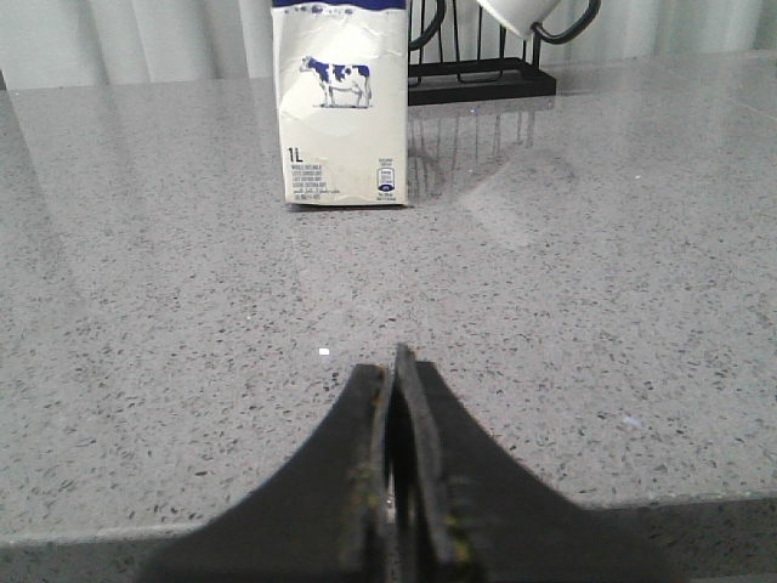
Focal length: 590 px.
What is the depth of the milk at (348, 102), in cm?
32.5
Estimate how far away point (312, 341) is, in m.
0.243
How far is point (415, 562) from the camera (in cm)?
8.1
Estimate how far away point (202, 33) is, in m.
0.710
